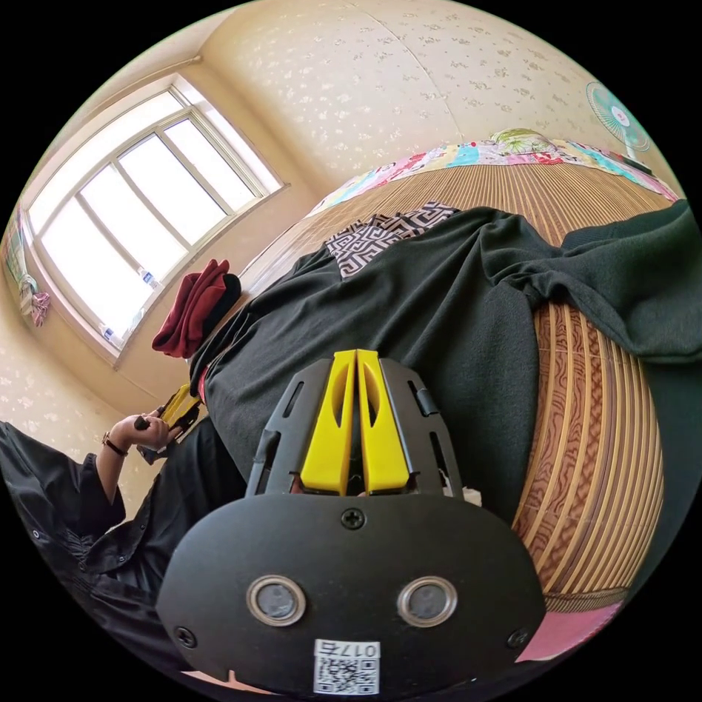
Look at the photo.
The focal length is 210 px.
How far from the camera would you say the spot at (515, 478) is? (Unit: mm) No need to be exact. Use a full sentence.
The camera is separated from the spot at (515, 478) by 85 mm.
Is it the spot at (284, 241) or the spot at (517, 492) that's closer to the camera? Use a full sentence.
Between the spot at (517, 492) and the spot at (284, 241), the nearer to the camera turns out to be the spot at (517, 492).
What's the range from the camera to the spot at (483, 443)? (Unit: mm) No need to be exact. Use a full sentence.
The spot at (483, 443) appears at a camera distance of 109 mm.
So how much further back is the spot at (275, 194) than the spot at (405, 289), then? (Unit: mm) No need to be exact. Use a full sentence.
The depth offset of the spot at (275, 194) relative to the spot at (405, 289) is 1307 mm.
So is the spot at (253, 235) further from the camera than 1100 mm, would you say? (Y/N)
Y
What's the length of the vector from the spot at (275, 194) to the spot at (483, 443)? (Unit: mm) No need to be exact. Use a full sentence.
The direct distance between the spot at (275, 194) and the spot at (483, 443) works out to 2195 mm.
